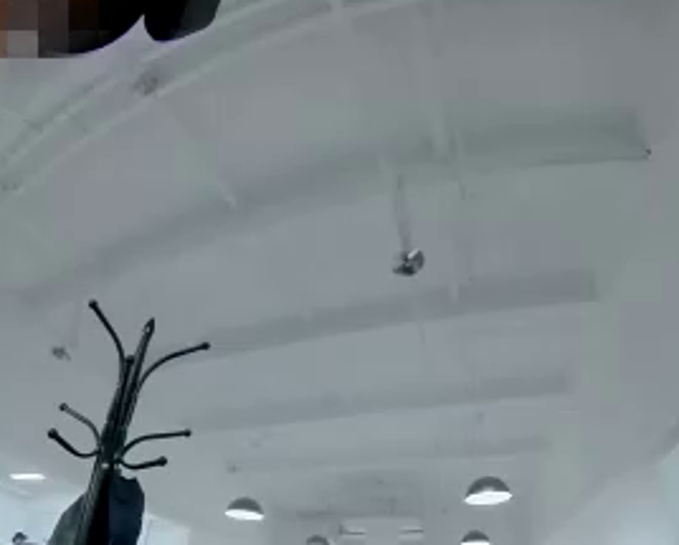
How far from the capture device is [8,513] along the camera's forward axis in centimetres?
410.4

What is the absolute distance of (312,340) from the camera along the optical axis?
13.523 ft

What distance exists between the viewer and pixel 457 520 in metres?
6.084

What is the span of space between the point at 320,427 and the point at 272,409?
71.2 cm

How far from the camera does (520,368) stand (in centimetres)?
431.2

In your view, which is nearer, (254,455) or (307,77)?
(307,77)

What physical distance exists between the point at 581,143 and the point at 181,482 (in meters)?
6.596

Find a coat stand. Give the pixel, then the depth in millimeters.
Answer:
(110, 457), 723 millimeters

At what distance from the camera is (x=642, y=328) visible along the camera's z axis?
293.8 cm

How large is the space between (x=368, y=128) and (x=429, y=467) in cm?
480.2

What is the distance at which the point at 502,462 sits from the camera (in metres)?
5.114

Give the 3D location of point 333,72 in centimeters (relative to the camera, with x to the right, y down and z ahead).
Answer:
(-2.4, -131.6, 259.9)

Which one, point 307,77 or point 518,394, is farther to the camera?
point 518,394

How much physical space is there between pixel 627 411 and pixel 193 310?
14.711 ft

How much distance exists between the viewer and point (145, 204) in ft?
10.204

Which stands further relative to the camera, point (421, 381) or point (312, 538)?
point (312, 538)

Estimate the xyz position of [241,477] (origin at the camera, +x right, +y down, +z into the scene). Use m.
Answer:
(-1.668, 3.407, 5.699)

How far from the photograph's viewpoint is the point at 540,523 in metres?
5.314
